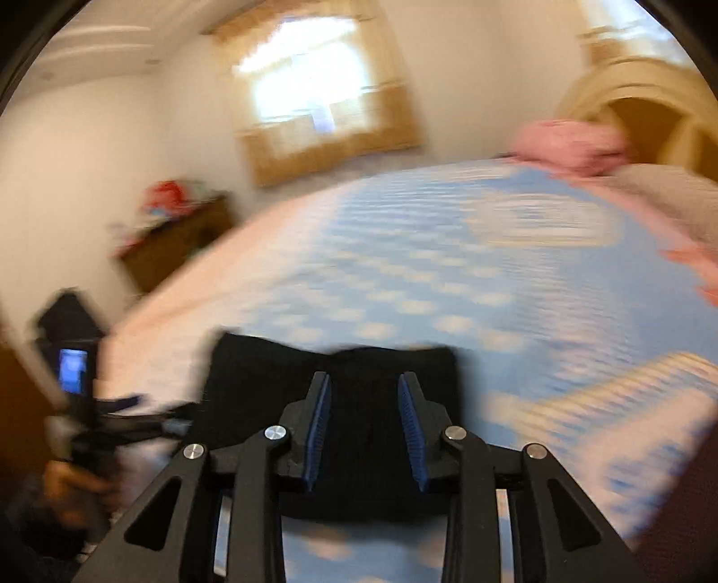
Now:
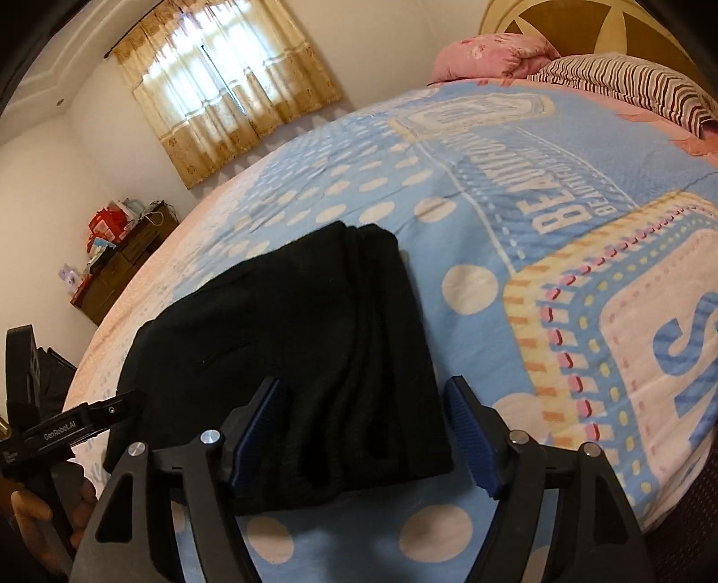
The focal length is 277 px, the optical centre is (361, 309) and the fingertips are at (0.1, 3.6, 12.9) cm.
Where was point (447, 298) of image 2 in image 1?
[483, 412]
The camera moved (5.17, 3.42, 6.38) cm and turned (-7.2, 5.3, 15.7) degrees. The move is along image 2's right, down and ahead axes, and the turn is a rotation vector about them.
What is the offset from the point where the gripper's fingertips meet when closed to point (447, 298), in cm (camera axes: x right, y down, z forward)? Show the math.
Match in image 1: (483, 412)
Lens distortion: too large to triangulate
Depth by eye ≈ 13.5 cm
Right of the camera = (x − centre x) × depth ÷ focal length = (447 − 361) × 13.5 ÷ 277 = 4.2 cm
Down from the camera = (y − centre y) × depth ÷ focal length = (298 − 309) × 13.5 ÷ 277 = -0.5 cm
Offset = (right, down, depth) − fingertips = (4.2, -0.5, 13.5) − (0.1, 3.6, 12.9) = (4.1, -4.1, 0.6) cm
Between the fingers? no
